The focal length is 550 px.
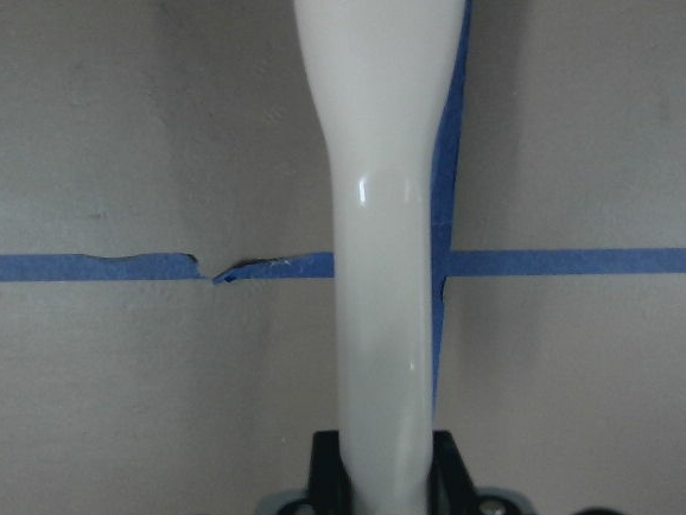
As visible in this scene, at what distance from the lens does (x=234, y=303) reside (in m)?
0.20

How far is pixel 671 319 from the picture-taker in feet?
0.70

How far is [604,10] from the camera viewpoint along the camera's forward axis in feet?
0.56

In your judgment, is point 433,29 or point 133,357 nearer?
point 433,29

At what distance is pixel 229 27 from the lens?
16.5 cm

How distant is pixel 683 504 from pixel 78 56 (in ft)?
1.00

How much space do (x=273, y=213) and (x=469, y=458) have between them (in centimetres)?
13.4

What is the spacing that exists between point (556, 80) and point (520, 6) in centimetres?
2.6

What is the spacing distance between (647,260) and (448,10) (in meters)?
0.13

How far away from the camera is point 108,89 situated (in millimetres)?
169

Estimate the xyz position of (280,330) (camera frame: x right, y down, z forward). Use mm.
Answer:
(-23, 27, 203)

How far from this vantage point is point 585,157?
18.7 centimetres

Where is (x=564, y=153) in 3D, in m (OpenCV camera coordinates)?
(0.074, -0.035, 0.186)

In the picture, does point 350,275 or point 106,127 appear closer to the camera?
point 350,275

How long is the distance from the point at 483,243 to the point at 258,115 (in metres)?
0.09

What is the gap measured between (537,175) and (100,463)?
20.1cm

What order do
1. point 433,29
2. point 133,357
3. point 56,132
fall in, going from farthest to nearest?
point 133,357 → point 56,132 → point 433,29

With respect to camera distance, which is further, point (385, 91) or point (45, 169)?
point (45, 169)

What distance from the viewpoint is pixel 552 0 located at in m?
0.17

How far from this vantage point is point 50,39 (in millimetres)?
163

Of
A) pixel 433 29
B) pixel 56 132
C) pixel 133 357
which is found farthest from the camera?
pixel 133 357

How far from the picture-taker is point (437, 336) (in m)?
0.21

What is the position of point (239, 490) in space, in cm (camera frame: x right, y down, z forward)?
(-4.4, 9.8, 23.0)
